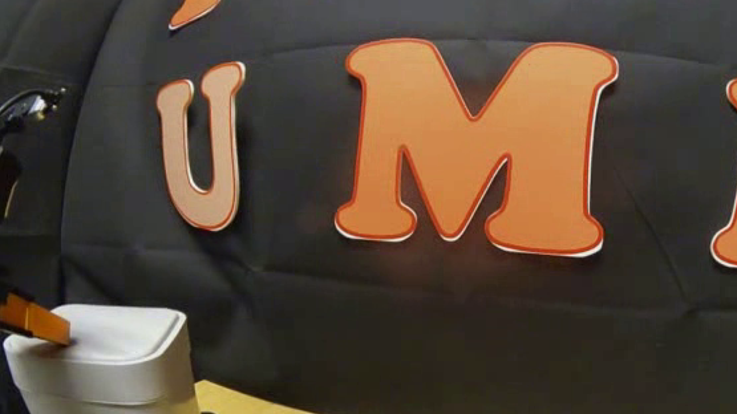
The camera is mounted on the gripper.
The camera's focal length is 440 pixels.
camera range to point (x=689, y=277)	40.1 centimetres
depth to point (x=388, y=238)	56.0 centimetres
closest between point (x=689, y=36) and point (x=436, y=382)	point (x=689, y=36)
viewer distance to point (x=480, y=260)	51.2 centimetres
est. distance point (x=689, y=277) to point (x=480, y=260)	27.1 centimetres
depth at point (x=440, y=25)	55.1 centimetres
